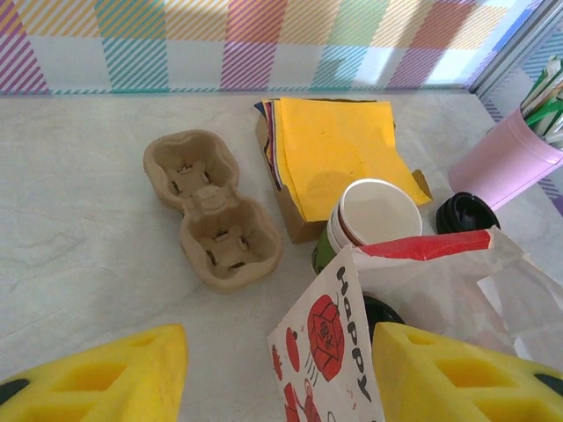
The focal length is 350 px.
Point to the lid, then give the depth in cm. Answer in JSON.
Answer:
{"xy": [380, 309], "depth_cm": 30.7}

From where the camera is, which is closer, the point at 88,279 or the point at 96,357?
the point at 96,357

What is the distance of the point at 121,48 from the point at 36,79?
0.441 feet

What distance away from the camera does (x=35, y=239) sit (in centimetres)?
39.6

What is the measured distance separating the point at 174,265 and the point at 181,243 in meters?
0.057

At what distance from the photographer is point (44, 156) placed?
1.481 ft

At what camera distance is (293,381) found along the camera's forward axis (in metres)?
0.308

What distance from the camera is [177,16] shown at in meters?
0.479

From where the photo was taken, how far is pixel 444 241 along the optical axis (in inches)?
8.45

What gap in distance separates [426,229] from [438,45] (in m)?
0.379

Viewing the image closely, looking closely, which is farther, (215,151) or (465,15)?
(465,15)

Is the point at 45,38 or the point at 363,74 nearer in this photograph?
the point at 45,38

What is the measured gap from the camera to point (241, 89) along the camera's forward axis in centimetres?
62.0

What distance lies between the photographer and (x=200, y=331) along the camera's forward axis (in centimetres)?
38.7

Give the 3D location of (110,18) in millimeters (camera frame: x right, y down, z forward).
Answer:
(-222, -260, 457)

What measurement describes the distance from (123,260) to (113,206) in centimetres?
7.7

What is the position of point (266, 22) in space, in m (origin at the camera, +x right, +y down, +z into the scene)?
(-0.014, -0.290, 0.523)

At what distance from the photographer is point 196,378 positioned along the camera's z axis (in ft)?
1.190
